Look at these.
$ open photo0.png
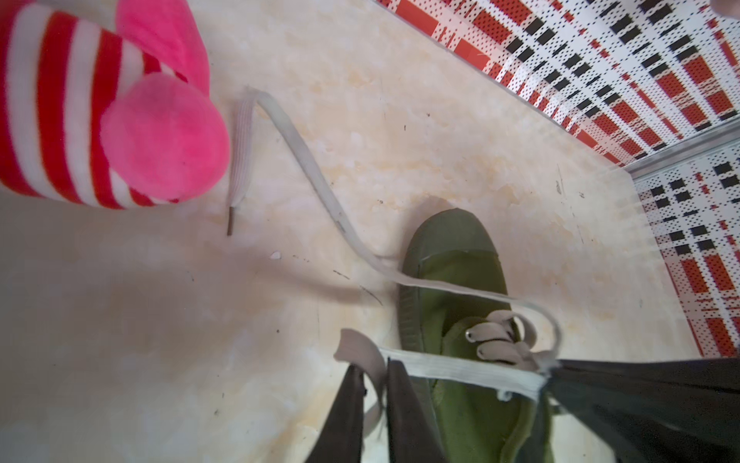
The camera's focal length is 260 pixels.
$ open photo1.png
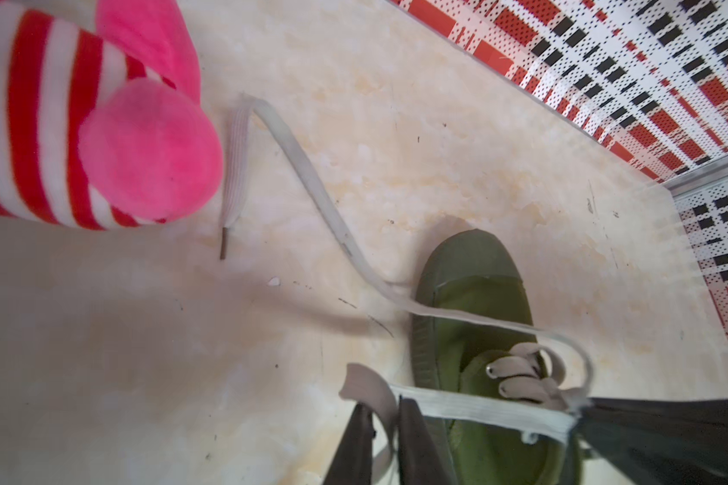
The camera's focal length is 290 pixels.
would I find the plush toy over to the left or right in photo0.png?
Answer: left
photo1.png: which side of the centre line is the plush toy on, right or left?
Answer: left
